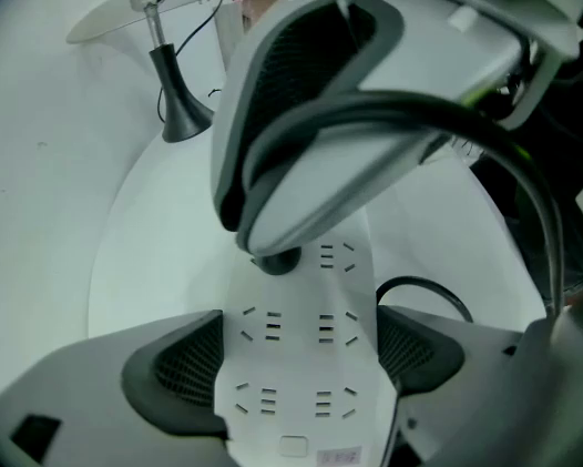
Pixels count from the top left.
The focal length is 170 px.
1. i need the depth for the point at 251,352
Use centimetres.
About 8.6 cm
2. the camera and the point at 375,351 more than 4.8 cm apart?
Yes
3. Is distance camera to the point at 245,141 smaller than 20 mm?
No
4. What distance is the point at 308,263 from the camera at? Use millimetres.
About 105 mm
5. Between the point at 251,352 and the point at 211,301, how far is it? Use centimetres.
About 5.0 cm
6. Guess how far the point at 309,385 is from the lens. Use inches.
About 3.1 in
